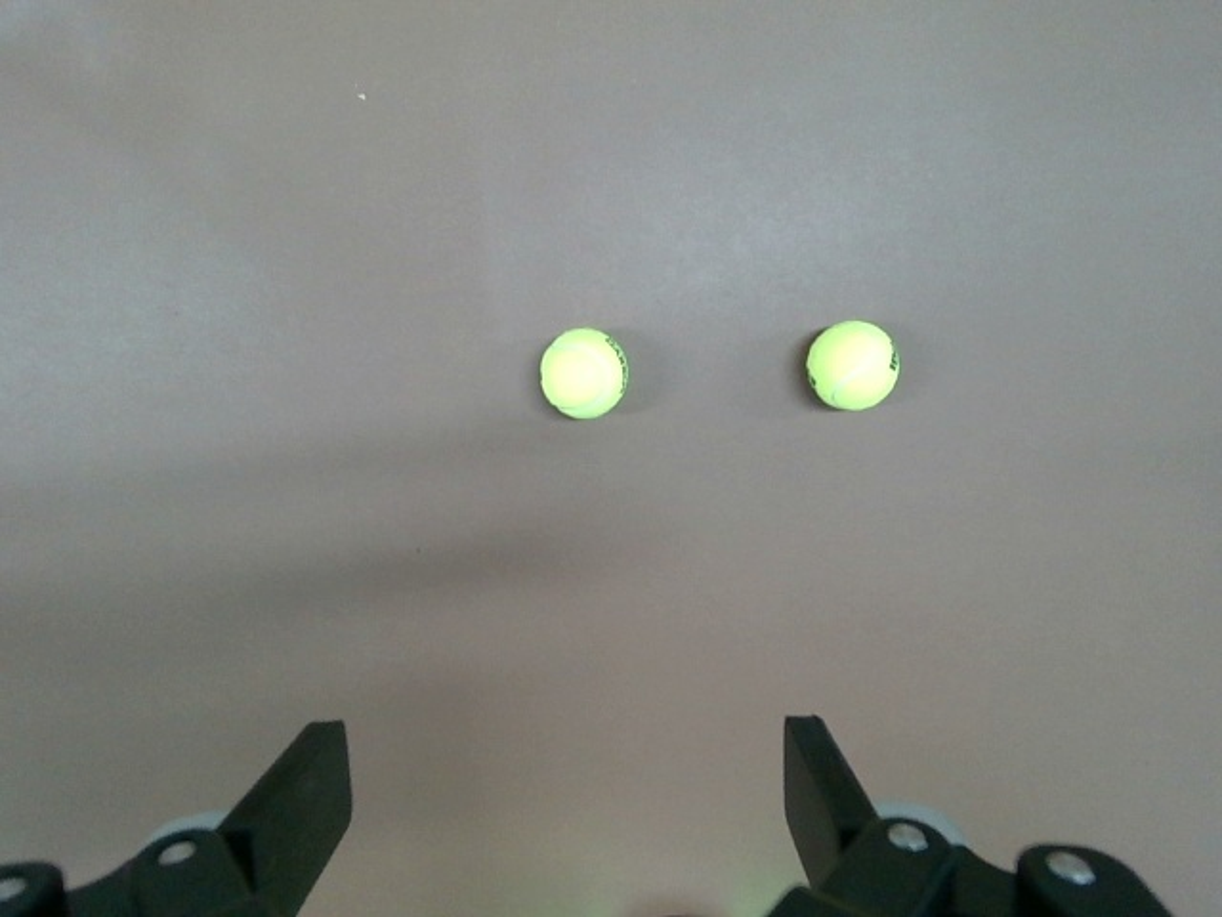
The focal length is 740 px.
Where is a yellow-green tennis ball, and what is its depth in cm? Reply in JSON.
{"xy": [854, 358], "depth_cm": 54.2}
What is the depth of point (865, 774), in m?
0.67
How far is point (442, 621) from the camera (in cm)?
64.4
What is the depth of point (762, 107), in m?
0.56
